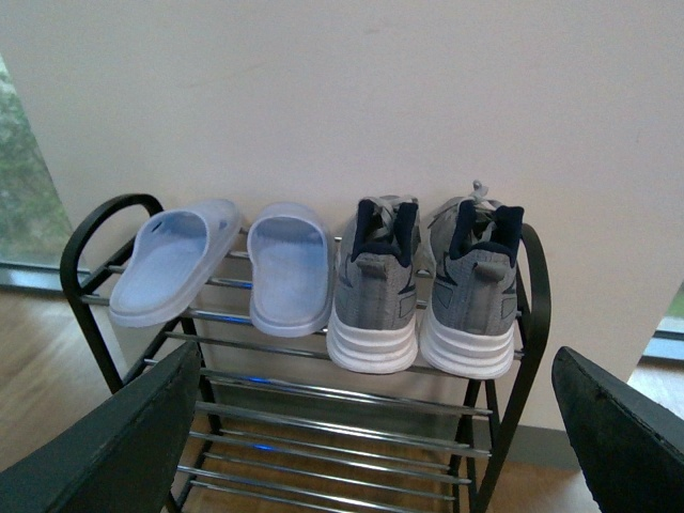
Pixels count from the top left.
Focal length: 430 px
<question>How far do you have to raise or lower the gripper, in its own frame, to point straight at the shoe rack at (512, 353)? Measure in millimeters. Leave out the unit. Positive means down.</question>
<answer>+169</answer>
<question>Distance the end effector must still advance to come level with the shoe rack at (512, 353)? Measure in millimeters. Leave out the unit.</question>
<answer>188</answer>
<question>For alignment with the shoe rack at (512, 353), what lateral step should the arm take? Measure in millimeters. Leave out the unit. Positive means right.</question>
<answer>+131</answer>
